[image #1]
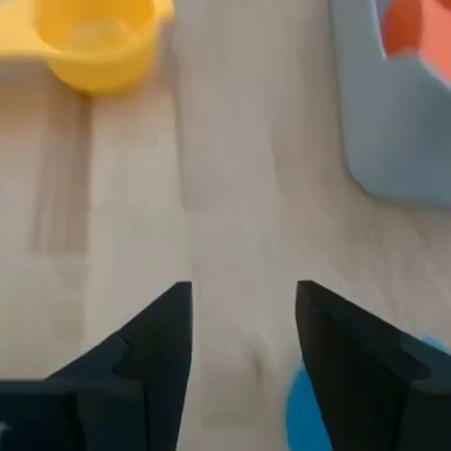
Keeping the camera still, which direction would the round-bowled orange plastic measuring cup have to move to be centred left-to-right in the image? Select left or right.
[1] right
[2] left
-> 1
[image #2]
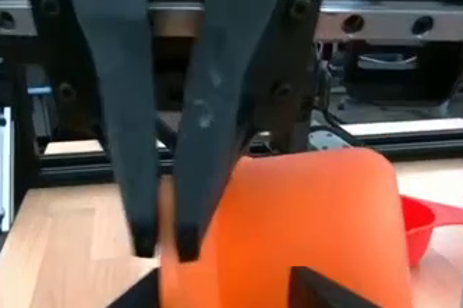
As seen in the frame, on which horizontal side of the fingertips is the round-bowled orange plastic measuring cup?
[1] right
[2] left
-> 1
